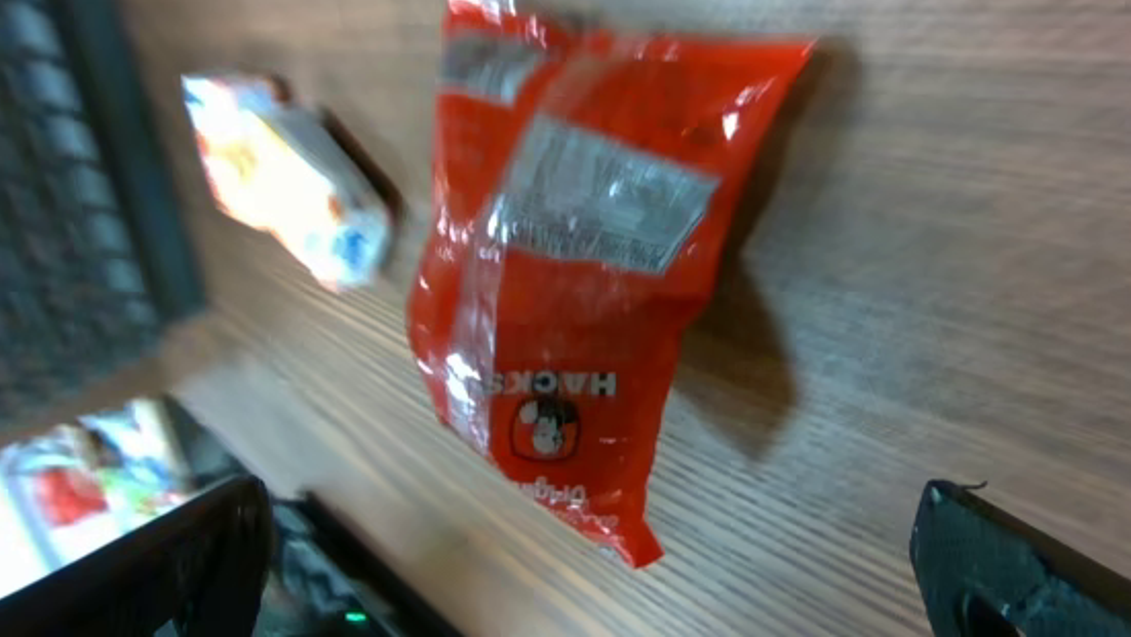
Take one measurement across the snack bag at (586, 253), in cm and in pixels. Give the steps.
True size ≈ 11.4 cm
Edge pixels: (542, 503), (626, 36)
Size in pixels = √((626 − 542)² + (503 − 36)²) = 474 px
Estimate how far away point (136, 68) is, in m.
0.479
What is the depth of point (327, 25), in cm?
27.7
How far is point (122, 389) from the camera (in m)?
0.758
